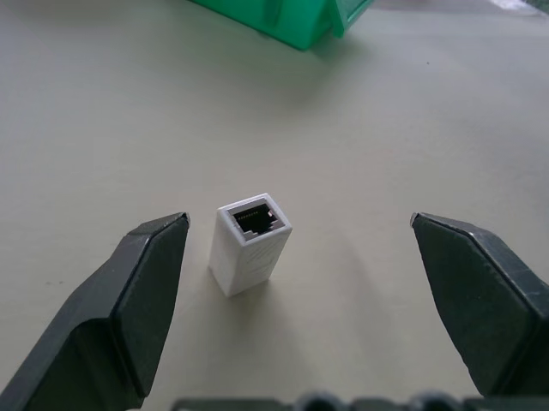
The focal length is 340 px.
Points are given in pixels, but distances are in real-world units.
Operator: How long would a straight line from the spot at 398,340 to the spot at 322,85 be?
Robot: 17.6 cm
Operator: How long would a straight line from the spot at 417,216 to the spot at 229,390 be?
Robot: 7.8 cm
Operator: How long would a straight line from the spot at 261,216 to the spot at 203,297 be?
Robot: 3.8 cm
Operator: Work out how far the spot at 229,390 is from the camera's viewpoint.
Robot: 10.2 cm
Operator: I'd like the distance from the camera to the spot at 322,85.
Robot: 23.6 cm
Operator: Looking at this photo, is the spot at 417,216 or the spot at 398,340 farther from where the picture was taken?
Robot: the spot at 398,340
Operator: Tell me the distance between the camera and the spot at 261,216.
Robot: 11.2 cm
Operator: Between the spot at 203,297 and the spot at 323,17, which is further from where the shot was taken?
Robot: the spot at 323,17
